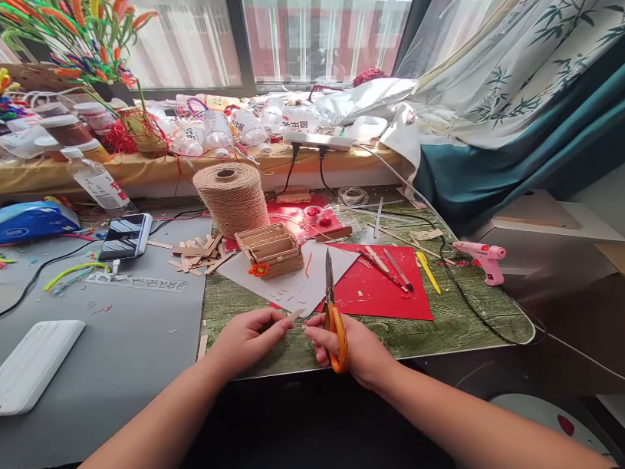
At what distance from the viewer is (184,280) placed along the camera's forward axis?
1.619ft

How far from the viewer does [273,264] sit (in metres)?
0.45

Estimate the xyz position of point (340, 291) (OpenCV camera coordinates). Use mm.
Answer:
(55, 149, 477)

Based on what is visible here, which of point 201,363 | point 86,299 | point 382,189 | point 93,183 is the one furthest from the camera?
point 382,189

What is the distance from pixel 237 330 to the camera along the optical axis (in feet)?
1.06

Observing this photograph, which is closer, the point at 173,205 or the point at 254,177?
the point at 254,177

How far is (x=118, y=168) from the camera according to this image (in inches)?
21.98

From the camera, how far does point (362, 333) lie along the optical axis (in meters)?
0.34

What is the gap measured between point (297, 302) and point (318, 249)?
16.4cm

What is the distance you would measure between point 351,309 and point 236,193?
354 millimetres

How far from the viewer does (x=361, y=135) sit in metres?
0.63

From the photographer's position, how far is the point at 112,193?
56.5 cm

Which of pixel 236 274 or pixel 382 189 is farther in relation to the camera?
pixel 382 189

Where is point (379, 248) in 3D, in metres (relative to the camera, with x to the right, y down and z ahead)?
(0.153, 0.044, 0.561)

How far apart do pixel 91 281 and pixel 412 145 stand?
2.734 feet

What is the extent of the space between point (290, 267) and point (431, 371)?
98.1 centimetres

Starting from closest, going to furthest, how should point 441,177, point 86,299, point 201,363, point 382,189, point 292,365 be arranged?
point 201,363, point 292,365, point 86,299, point 441,177, point 382,189

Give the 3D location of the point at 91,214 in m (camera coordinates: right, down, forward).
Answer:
(-0.602, -0.072, 0.647)

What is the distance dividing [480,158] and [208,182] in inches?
26.93

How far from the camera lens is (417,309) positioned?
0.45m

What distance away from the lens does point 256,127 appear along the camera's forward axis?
577 millimetres

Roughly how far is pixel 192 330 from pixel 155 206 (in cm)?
47.9

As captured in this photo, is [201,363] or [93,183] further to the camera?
[93,183]
